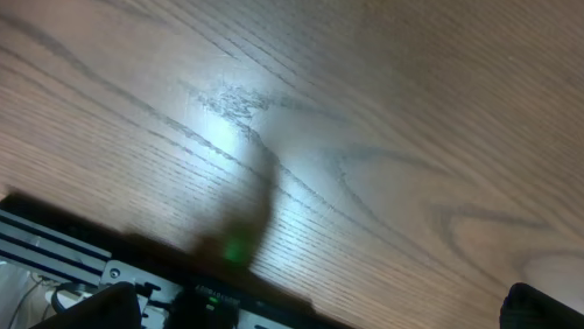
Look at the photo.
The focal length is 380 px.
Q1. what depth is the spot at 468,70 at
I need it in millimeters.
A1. The estimated depth of the spot at 468,70 from the camera is 276 millimeters.

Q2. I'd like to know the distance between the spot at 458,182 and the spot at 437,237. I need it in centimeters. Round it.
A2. The estimated distance from the spot at 437,237 to the spot at 458,182 is 6 centimeters.

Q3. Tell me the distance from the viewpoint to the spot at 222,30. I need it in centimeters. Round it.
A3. The range from the camera to the spot at 222,30 is 28 centimeters.

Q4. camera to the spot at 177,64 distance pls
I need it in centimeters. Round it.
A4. The spot at 177,64 has a depth from the camera of 29 centimeters.

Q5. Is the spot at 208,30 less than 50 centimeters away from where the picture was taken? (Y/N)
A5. Y

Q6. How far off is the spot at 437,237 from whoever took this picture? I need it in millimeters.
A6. From where the picture was taken, the spot at 437,237 is about 344 millimeters away.

